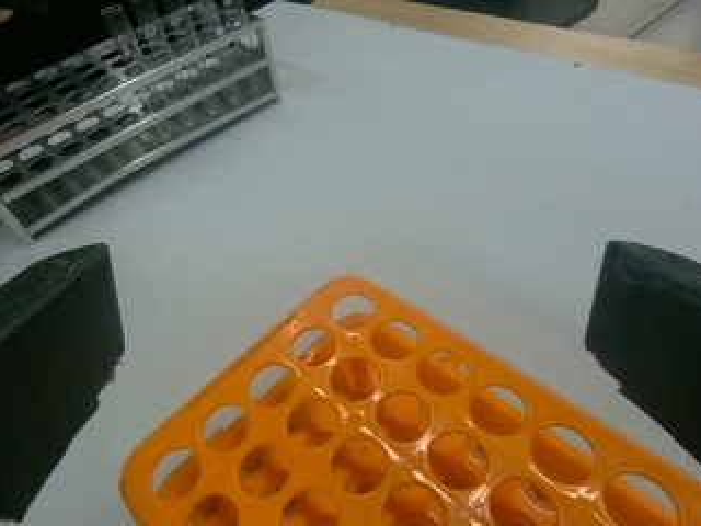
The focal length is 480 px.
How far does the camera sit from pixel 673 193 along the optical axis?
29.0 centimetres

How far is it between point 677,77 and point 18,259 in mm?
535

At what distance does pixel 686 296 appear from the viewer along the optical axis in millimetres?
70

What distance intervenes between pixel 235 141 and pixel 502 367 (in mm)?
299

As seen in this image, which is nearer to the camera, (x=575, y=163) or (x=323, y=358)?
(x=323, y=358)

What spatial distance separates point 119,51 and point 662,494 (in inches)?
16.94

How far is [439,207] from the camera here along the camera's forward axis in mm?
308

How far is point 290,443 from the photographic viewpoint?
6.36 inches

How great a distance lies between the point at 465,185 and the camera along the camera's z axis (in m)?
0.319

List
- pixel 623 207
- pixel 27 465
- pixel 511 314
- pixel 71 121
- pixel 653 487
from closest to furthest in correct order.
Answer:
pixel 27 465 < pixel 653 487 < pixel 511 314 < pixel 623 207 < pixel 71 121

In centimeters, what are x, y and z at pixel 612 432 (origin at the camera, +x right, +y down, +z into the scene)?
(8.2, 5.3, 15.4)

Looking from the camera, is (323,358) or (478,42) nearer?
(323,358)

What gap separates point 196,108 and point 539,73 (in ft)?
0.937

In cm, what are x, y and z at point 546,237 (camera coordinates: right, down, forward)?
(11.1, -1.4, 27.8)

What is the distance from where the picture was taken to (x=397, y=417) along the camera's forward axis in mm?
166

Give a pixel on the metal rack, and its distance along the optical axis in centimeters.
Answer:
[119, 108], 35.1 centimeters

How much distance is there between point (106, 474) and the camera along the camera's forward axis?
212 mm

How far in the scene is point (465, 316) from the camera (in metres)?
0.248

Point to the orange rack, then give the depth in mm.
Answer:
[426, 437], 157 mm
